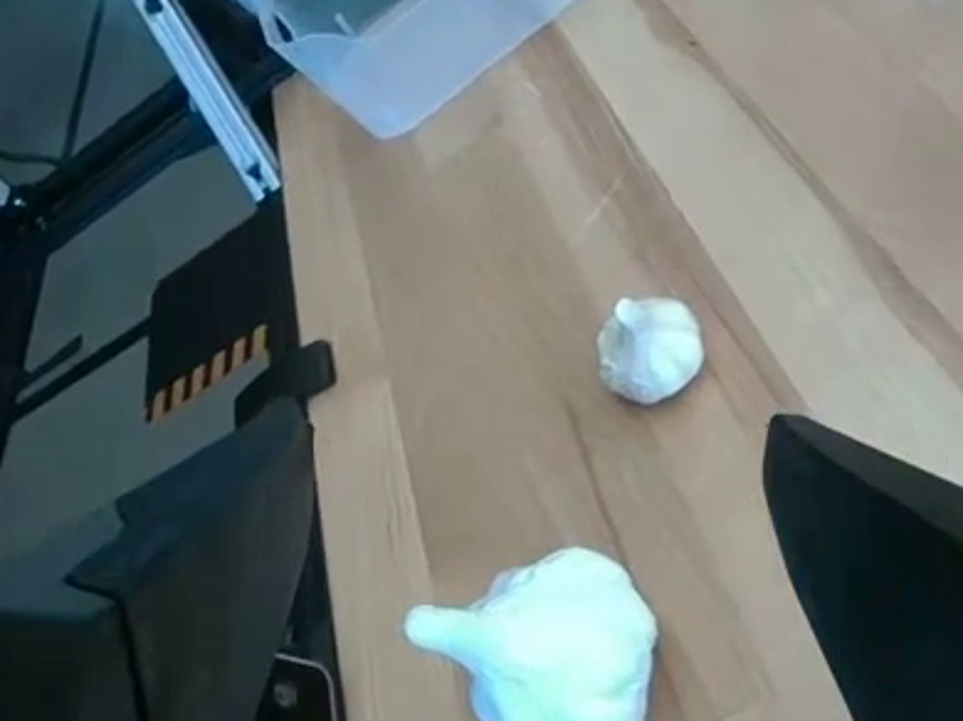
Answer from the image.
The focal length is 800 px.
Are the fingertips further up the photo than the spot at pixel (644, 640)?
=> yes
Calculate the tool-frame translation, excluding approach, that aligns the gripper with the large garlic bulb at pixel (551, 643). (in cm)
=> 0.8 cm right, then 9.6 cm down
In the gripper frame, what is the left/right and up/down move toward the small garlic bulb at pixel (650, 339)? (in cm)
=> 4.6 cm right, then 4.7 cm down
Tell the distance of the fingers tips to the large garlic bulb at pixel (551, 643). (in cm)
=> 11.6 cm
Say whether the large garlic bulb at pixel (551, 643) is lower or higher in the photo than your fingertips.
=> lower
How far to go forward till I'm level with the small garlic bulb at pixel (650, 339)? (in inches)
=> 5.7 in
